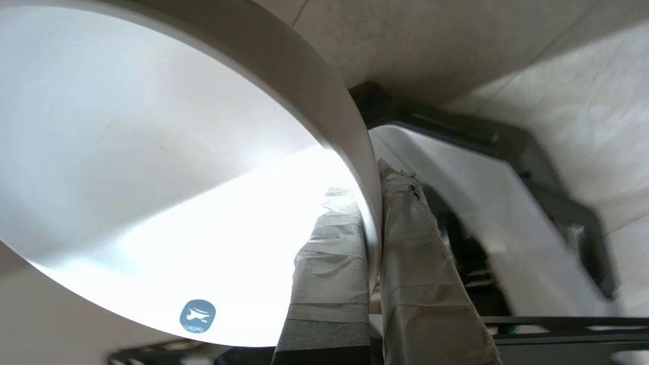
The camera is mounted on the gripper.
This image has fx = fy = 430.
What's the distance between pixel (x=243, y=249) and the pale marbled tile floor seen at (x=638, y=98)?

71 centimetres

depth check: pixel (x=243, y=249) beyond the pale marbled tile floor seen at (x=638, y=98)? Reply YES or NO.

NO

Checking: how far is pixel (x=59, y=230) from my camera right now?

14 centimetres

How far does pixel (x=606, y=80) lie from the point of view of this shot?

64 centimetres

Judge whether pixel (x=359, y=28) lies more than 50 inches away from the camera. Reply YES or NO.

NO

